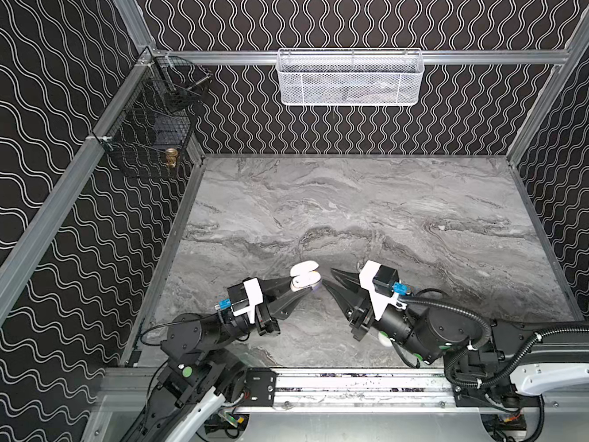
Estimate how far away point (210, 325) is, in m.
0.517
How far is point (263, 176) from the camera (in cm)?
117.1
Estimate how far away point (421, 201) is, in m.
1.107
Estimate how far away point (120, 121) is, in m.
0.764
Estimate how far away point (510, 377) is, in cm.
63.9
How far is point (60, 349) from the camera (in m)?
0.649
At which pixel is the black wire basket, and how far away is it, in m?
(159, 108), 1.018 m
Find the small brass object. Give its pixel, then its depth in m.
(171, 154), 0.825 m
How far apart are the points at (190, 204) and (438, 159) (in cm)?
89.5
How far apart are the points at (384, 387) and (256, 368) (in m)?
0.307
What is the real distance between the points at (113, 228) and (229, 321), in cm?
45.7
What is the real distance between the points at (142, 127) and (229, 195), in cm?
32.9
